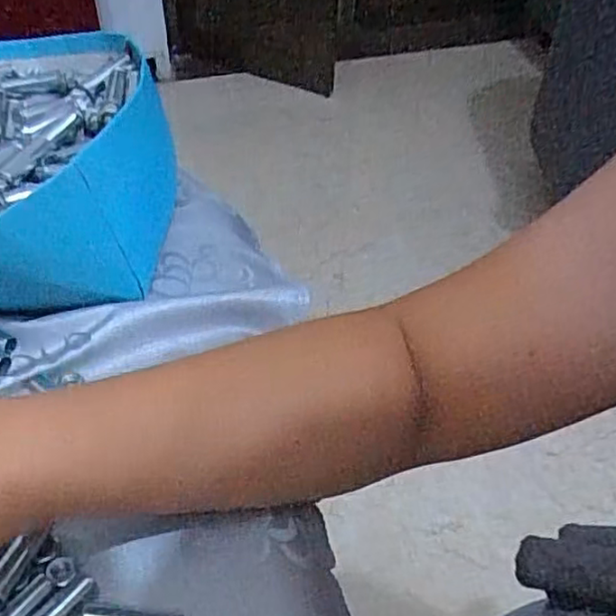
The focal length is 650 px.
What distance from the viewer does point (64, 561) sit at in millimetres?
255

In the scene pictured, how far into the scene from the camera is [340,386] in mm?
278

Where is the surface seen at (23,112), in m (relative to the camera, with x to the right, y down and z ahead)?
(-0.177, -0.121, 0.391)

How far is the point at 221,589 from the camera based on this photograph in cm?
25.5

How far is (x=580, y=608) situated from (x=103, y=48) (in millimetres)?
488

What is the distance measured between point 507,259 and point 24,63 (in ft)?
1.31

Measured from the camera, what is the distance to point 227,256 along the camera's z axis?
16.71 inches

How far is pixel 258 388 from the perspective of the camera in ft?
0.87

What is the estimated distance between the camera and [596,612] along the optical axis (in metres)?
0.40

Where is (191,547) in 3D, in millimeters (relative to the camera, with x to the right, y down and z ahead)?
(-50, 102, 268)

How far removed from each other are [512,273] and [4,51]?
1.424 ft

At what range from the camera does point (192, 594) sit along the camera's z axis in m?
0.25

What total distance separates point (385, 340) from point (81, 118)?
23.0 cm

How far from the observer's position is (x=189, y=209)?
468mm

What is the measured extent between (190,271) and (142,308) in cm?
5.9

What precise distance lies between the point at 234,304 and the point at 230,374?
0.10 m

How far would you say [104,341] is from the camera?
13.54 inches

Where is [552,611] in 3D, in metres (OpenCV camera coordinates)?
(0.145, 0.185, 0.417)
